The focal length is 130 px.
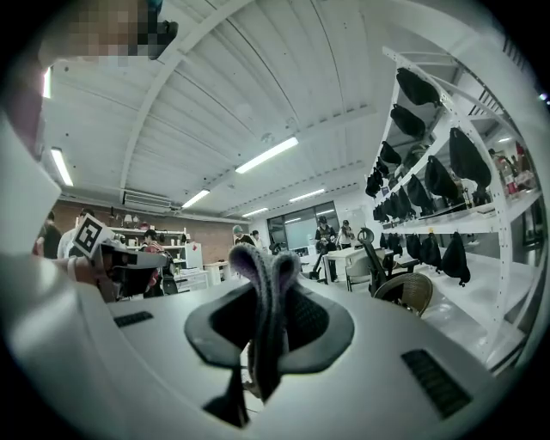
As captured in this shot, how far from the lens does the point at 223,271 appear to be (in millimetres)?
4990

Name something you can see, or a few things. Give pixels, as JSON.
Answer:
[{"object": "cloth", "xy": [260, 273]}]

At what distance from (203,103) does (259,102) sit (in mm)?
728

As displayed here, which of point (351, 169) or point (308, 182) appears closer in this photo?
point (351, 169)

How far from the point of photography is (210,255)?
15.313 ft

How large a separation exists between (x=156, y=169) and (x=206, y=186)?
1.306 meters

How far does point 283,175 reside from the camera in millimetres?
3451

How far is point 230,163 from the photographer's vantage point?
255.6 centimetres

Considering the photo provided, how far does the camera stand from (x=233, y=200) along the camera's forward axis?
450.2 centimetres

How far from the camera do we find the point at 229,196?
13.500 ft

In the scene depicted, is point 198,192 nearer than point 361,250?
No

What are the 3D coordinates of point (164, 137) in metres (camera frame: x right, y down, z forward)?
(-1.714, -1.222, 1.469)

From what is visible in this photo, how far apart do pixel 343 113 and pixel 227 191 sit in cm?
342.2

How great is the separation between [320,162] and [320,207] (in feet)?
7.914

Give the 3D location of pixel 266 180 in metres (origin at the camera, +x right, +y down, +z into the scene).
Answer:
(-0.210, -0.983, 3.527)

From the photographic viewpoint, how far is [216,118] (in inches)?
58.28

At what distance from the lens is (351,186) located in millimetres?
4444

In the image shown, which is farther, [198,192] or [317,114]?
[198,192]
